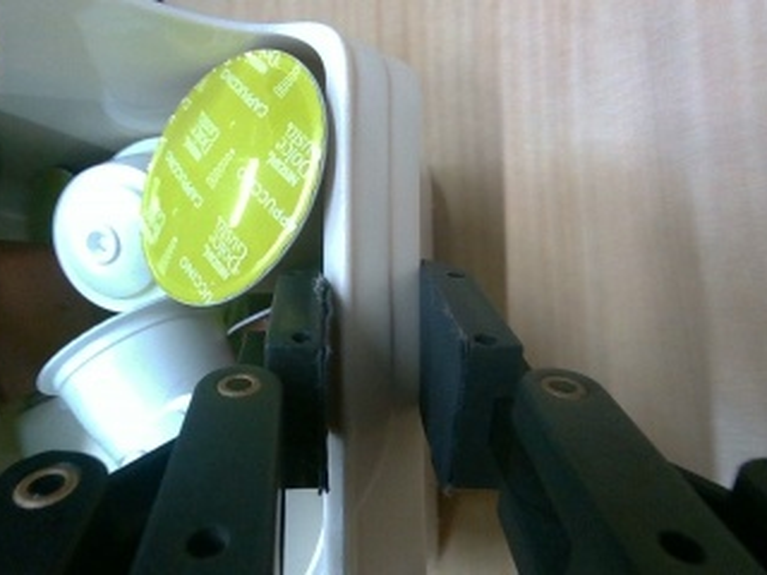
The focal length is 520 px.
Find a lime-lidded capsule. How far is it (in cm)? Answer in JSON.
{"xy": [236, 178], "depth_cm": 9.0}
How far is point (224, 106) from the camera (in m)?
0.096
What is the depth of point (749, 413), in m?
0.089
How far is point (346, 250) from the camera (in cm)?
8.6
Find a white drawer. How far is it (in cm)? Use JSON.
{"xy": [365, 216], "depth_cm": 8.8}
